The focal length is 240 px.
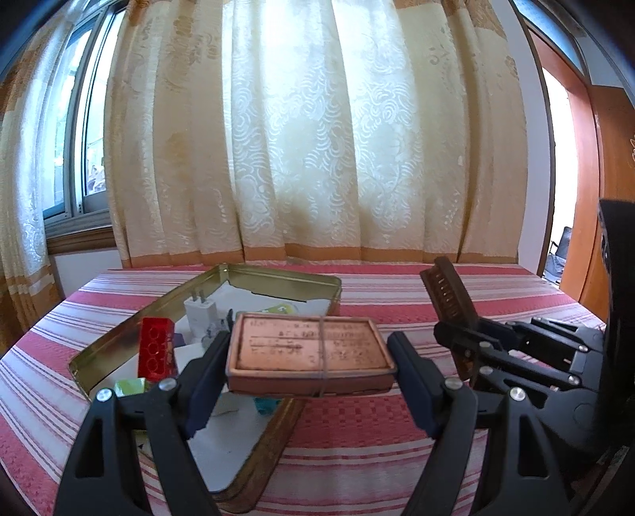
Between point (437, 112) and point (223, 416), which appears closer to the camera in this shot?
point (223, 416)

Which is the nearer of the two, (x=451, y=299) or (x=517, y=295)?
(x=451, y=299)

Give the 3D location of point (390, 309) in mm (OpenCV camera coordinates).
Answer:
(118, 56, 341)

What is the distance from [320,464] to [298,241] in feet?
1.389

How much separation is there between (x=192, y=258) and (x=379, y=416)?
0.473 meters

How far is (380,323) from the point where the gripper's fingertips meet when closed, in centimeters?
20.3

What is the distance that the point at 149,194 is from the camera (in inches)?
16.14

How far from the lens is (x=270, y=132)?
1.440ft

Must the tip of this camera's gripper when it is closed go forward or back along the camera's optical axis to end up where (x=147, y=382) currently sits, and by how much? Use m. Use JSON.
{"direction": "forward", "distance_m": 0.023}

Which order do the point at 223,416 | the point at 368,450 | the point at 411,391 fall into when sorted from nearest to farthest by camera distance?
the point at 411,391 → the point at 368,450 → the point at 223,416

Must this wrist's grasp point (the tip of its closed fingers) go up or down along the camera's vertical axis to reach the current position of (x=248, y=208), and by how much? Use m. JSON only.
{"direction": "up", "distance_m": 0.154}

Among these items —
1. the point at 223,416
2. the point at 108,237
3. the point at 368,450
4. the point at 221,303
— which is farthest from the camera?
the point at 108,237

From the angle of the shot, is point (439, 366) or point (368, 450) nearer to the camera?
point (368, 450)

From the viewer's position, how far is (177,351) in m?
0.196

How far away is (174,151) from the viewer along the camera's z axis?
38.9 cm

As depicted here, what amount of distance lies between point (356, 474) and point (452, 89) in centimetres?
64.9

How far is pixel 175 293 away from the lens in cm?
27.7

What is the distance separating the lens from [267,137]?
0.437 m

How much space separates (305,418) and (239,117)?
45.3 centimetres

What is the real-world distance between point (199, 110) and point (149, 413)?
0.491 metres

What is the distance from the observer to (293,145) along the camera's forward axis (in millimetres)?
433

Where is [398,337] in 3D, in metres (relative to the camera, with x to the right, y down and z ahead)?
(0.041, 0.031, 0.105)

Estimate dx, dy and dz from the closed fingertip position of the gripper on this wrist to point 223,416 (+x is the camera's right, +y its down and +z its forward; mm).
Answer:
(-71, 84, 34)

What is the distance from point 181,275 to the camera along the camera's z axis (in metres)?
0.447

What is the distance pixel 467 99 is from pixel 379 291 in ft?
1.612

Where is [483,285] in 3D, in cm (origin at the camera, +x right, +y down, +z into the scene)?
(35.6, 3.0, 40.7)

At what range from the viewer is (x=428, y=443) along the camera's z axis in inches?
5.49
